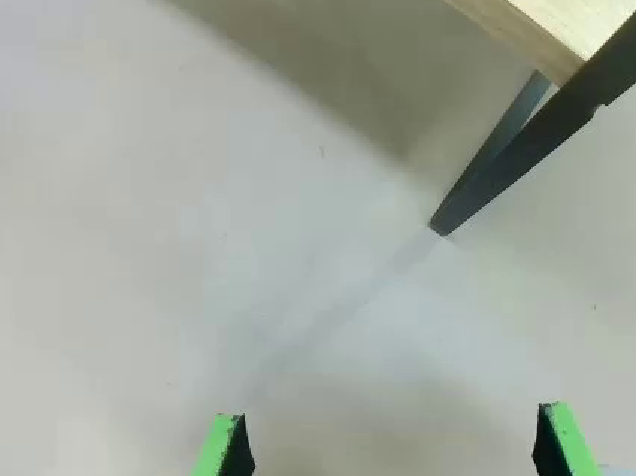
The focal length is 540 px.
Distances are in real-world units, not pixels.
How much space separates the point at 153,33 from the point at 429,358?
0.771ft

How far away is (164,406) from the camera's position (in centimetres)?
24.7

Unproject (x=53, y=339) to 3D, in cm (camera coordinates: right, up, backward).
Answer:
(-13.8, -5.0, -25.2)

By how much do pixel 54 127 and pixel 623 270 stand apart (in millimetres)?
329

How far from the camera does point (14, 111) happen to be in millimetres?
276

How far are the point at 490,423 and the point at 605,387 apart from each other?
7.0cm

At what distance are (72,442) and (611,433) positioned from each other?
0.939ft

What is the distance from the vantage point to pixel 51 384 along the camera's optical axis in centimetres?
24.7

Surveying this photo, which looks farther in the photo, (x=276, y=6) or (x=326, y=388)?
(x=276, y=6)

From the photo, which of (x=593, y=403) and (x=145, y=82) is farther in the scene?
(x=145, y=82)

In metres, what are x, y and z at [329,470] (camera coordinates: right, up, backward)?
(0.004, -0.112, -0.243)

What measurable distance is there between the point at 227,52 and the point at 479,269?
180mm

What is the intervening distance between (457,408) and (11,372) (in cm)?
23.3

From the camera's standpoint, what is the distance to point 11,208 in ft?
0.868

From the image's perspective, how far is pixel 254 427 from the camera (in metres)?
0.247

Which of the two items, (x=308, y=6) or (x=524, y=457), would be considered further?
(x=308, y=6)

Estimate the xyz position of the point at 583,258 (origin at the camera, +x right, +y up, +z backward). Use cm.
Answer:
(14.3, -1.0, -26.7)

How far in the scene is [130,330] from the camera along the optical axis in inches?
10.01

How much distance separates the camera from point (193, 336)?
0.255 metres

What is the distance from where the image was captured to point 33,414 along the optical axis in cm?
24.4

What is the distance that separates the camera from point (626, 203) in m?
0.275
